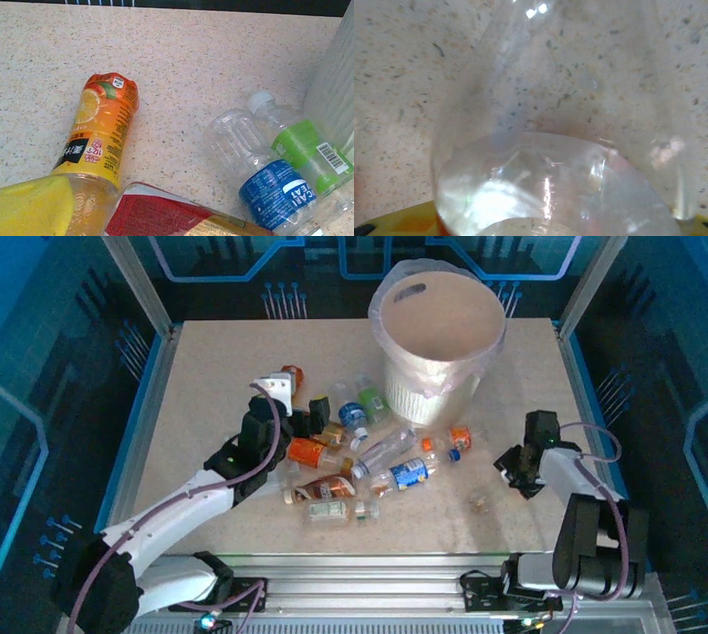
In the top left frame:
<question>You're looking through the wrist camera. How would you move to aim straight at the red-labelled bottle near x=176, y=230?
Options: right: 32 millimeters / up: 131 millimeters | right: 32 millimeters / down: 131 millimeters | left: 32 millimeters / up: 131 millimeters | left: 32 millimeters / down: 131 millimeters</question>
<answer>left: 32 millimeters / down: 131 millimeters</answer>
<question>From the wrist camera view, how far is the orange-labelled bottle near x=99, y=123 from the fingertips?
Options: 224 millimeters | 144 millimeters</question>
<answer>224 millimeters</answer>
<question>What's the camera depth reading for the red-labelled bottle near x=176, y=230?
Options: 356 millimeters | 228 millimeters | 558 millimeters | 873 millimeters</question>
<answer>228 millimeters</answer>
